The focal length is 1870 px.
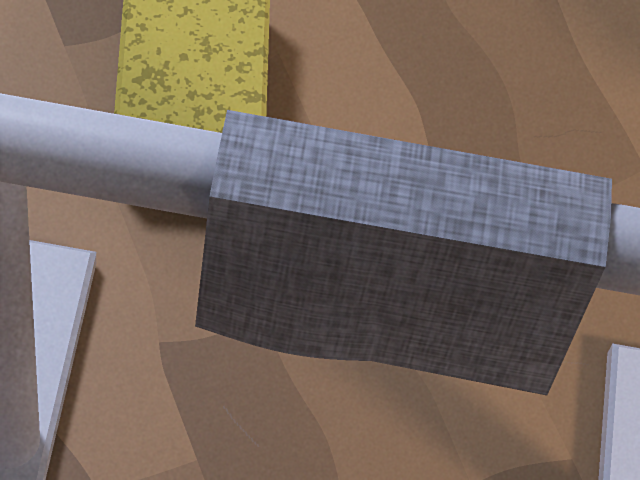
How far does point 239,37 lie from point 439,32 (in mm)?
100

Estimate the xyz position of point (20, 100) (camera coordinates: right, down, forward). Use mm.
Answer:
(-76, -36, 477)

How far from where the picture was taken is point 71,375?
26.56 inches

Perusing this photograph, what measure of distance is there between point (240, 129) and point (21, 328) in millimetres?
121

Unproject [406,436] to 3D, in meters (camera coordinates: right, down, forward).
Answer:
(0.031, 0.071, 0.677)

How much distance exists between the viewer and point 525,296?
0.48 metres

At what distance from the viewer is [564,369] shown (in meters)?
0.70

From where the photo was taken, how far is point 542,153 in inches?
29.34

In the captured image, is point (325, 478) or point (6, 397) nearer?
point (6, 397)

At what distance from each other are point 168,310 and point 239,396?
43mm

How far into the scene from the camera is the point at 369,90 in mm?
751

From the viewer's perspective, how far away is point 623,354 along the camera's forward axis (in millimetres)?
690

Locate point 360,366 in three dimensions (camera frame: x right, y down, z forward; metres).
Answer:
(0.015, 0.047, 0.689)

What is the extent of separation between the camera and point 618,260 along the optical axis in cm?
47.4

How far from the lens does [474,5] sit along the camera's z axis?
2.555ft

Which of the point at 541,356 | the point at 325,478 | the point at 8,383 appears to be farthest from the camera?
the point at 325,478

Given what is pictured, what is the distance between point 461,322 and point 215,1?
0.26m

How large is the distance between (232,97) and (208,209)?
23.0cm

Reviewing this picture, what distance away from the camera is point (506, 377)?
1.704ft

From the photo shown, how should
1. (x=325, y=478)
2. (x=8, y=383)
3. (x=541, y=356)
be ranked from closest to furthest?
1. (x=541, y=356)
2. (x=8, y=383)
3. (x=325, y=478)

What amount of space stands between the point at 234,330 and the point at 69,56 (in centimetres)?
25.7

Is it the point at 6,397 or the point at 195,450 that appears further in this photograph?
the point at 195,450
